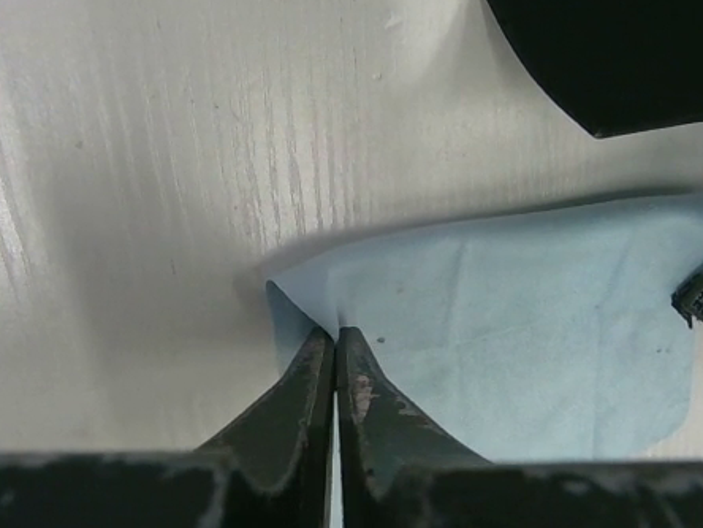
What's the distance from my viewpoint to point column 157, row 16? Measure in mm. Just the number.
Answer: 119
how far between point column 163, row 357 and point column 303, row 409
Measure in mm. Just the number.
Answer: 58
How far away from the viewer does point column 303, row 409 sit? Measure in mm. Just the number.
Answer: 93
Camera distance of point column 372, row 264? Measure in mm. Just the number.
Answer: 149
How far off is point column 200, row 159 from whoever took this picture? Measure in mm. Just the number.
Answer: 129
